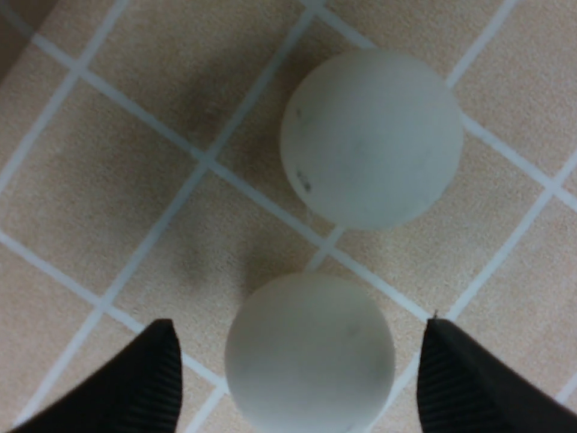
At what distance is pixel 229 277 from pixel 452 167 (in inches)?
2.51

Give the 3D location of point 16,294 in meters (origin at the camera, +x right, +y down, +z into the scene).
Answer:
(-0.070, 0.020, 0.141)

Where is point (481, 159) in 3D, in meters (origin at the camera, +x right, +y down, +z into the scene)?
(0.050, -0.015, 0.141)

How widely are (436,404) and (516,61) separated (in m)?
0.088

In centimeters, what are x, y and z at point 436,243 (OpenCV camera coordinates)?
(3.9, 0.7, 14.2)

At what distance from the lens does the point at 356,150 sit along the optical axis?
0.350 ft

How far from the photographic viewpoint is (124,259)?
14.1cm

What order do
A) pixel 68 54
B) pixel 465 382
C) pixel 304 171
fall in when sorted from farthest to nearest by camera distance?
pixel 68 54 > pixel 304 171 > pixel 465 382

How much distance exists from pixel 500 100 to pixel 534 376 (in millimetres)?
74

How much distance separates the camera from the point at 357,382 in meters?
0.109

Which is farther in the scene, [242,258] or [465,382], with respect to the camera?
[242,258]

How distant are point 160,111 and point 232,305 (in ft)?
0.175

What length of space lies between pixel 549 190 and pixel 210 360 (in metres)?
0.099

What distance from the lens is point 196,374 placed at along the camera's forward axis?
144mm

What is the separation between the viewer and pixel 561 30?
139 millimetres

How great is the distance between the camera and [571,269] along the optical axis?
5.65 inches

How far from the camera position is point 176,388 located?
0.367ft

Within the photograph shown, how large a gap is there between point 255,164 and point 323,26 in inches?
1.52

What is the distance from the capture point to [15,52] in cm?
13.6

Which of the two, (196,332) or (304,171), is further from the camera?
(196,332)

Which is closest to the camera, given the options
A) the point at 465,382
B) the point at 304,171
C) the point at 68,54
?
the point at 465,382

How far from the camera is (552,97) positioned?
0.140 metres
